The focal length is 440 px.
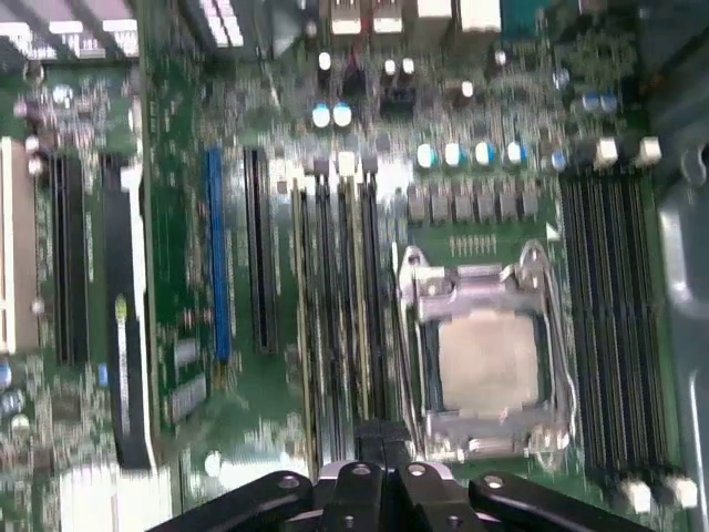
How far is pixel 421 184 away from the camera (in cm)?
20.0

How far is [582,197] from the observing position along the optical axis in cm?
20.2

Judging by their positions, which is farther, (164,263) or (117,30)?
(117,30)

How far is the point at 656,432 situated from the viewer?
19.6 cm

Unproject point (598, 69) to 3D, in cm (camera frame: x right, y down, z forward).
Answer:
(11.8, -9.8, 20.9)

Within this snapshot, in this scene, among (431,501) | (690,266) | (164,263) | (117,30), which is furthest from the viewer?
(690,266)

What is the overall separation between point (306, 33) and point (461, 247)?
0.119 meters

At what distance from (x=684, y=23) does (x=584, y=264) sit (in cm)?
10.7

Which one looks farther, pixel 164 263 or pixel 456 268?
pixel 456 268

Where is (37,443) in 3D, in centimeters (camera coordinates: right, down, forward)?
(-13.4, 7.3, 18.3)

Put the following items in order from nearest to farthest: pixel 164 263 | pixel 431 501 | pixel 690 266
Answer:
pixel 431 501 → pixel 164 263 → pixel 690 266

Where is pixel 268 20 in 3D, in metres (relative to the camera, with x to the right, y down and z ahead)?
(-0.037, -0.107, 0.186)

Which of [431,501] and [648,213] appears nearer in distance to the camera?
[431,501]

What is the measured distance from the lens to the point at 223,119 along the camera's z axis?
0.646ft

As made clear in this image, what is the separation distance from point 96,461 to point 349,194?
15.7cm

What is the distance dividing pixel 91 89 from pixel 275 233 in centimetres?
10.5

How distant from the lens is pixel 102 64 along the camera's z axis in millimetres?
194

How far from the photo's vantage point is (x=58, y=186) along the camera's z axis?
0.185 m

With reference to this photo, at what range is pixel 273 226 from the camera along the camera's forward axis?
0.194m

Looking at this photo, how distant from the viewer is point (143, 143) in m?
0.124

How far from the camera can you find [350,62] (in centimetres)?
19.8

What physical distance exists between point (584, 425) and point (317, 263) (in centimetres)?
14.0

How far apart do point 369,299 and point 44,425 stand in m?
0.148
